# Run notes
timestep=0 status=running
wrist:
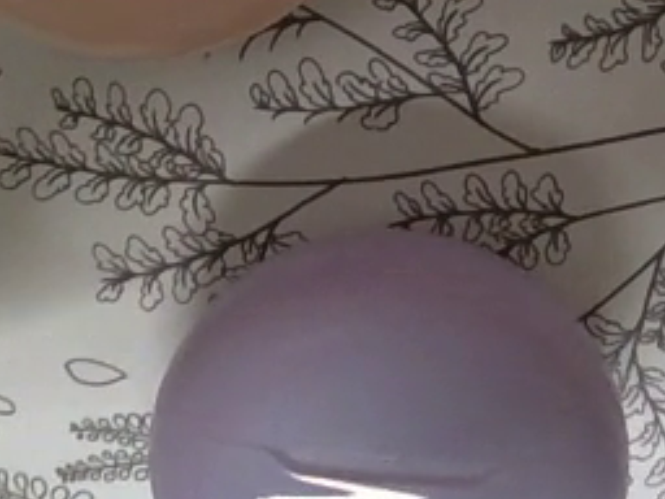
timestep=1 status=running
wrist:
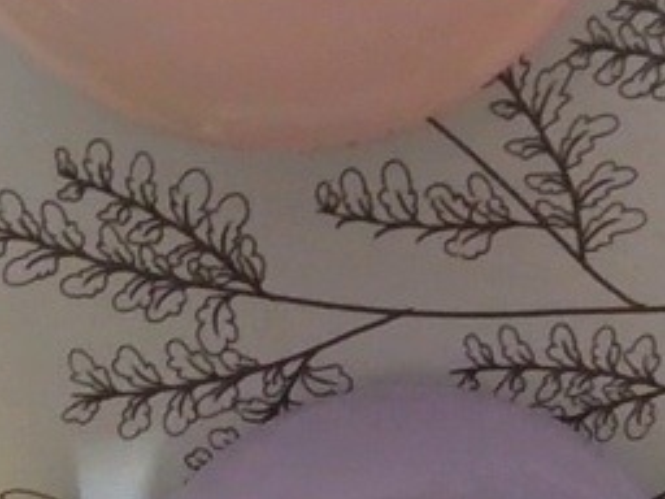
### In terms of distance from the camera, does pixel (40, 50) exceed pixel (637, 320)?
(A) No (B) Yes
(A) No

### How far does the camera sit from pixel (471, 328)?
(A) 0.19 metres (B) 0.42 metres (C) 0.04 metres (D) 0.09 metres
(D) 0.09 metres

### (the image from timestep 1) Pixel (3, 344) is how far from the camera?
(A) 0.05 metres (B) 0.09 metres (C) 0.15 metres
(B) 0.09 metres

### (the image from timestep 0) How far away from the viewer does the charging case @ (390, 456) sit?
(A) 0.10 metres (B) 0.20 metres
(A) 0.10 metres

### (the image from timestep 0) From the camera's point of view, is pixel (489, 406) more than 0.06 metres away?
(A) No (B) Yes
(B) Yes

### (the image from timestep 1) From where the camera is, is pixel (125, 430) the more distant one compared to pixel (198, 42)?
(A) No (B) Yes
(B) Yes

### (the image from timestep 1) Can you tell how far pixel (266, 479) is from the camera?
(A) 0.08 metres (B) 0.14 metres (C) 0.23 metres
(A) 0.08 metres

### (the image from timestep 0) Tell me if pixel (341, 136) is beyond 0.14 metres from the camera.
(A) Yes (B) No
(B) No

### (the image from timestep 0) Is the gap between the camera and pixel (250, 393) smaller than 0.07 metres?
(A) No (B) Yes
(A) No

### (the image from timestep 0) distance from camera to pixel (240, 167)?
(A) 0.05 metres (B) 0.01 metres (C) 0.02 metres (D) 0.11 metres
(D) 0.11 metres

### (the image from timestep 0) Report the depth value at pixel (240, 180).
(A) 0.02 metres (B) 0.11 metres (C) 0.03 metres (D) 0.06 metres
(B) 0.11 metres

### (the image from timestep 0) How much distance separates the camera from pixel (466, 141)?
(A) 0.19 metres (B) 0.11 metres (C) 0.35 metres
(B) 0.11 metres

